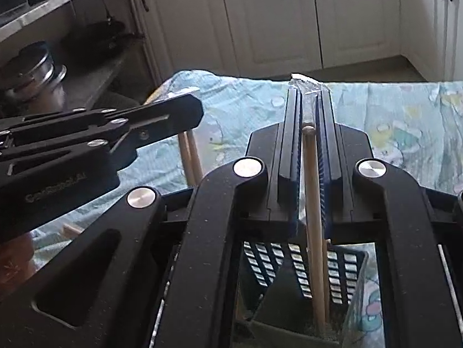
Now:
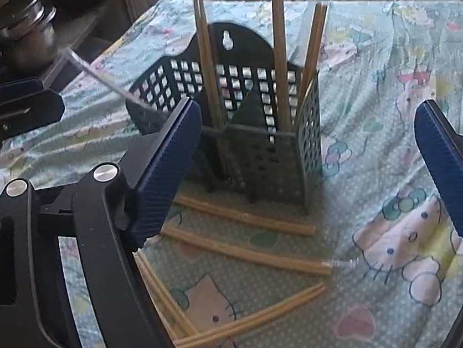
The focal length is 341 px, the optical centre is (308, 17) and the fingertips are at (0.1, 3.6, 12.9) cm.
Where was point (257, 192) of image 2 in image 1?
out of view
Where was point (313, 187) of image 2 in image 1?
[351, 344]
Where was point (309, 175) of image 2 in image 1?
[348, 330]
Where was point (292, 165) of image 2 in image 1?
out of view
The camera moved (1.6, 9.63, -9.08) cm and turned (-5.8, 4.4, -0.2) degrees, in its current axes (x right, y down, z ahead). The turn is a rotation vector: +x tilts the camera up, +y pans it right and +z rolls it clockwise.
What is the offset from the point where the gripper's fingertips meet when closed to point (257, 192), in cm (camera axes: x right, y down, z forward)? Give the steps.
Match in image 1: out of view, so can't triangulate
Depth by eye ≈ 30.2 cm
Right of the camera ≈ -5.0 cm
Down from the camera ≈ 17.2 cm
Offset = (right, down, depth) − fingertips = (-5.0, 17.2, 30.2) − (0.1, 3.6, 12.9) = (-5.1, 13.6, 17.3) cm
Between the fingers? no
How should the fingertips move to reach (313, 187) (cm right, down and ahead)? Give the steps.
Match in image 1: (351, 344)
Lens distortion: too large to triangulate
Depth by eye ≈ 30.7 cm
Right of the camera ≈ 0.5 cm
Down from the camera ≈ 16.8 cm
Offset = (right, down, depth) − fingertips = (0.5, 16.8, 30.7) − (0.1, 3.6, 12.9) = (0.4, 13.2, 17.8) cm
Between the fingers? no
